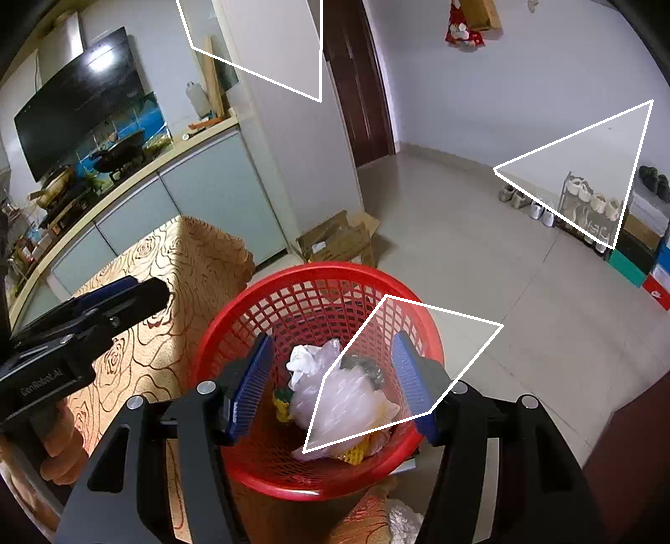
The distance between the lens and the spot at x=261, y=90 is 25.4 in.
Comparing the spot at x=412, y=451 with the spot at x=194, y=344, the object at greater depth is the spot at x=194, y=344.
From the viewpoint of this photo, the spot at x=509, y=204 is 49.8 in away.
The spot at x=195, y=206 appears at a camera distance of 38.0 in.
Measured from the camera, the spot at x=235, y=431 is 2.5 in away.
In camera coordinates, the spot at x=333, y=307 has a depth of 10.7 in.
